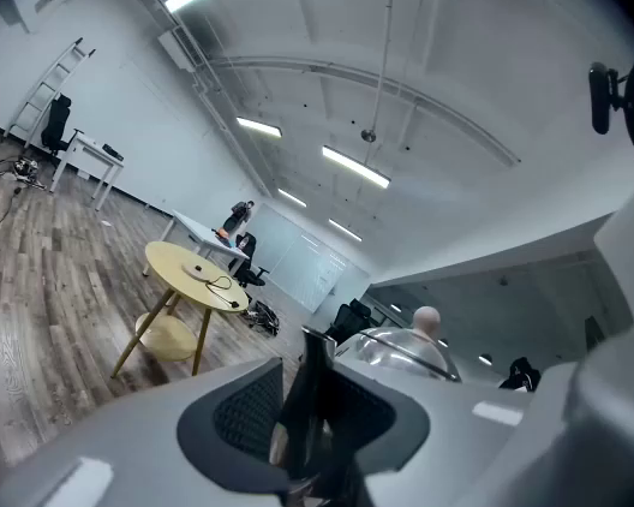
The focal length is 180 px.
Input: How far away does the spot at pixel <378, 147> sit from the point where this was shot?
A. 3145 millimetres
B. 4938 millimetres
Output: A.
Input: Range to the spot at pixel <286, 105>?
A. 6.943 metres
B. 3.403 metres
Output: B.
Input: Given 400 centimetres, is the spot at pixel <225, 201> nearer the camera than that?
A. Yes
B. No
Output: B.
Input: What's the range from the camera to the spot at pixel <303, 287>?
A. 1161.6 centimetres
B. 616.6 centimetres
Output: B.
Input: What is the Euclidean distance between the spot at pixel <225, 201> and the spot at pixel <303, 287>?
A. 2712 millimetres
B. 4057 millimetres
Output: B.
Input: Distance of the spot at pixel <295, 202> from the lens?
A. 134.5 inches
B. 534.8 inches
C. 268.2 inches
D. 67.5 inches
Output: C.
